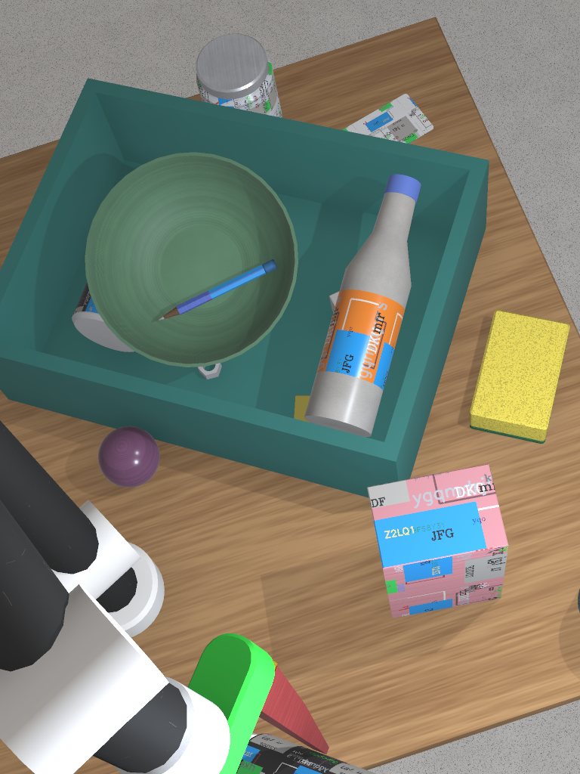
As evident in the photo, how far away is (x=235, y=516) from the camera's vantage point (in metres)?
1.15

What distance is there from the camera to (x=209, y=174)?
1148 mm

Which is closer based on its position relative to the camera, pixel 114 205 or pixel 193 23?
pixel 114 205

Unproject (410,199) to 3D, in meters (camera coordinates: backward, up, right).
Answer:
(-1.106, 0.166, 0.107)

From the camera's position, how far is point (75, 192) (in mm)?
1221

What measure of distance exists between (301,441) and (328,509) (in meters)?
0.11

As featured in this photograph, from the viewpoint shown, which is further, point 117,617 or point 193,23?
point 193,23

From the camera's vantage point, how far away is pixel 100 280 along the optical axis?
1142 mm

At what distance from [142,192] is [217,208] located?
0.239 ft

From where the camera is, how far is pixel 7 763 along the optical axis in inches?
42.66

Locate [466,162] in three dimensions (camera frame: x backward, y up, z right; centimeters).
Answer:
(-112.8, 20.3, 15.9)

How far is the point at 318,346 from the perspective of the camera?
1203mm

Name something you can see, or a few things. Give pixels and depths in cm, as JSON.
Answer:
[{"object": "box", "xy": [439, 540], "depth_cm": 94.6}, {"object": "bowl", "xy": [187, 254], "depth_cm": 118.1}]

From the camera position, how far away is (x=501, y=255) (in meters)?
1.22

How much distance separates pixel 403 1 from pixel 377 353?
166.2cm

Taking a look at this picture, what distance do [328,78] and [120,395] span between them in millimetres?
451

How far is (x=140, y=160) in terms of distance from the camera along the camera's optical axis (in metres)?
1.31

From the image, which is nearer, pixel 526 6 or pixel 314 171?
pixel 314 171
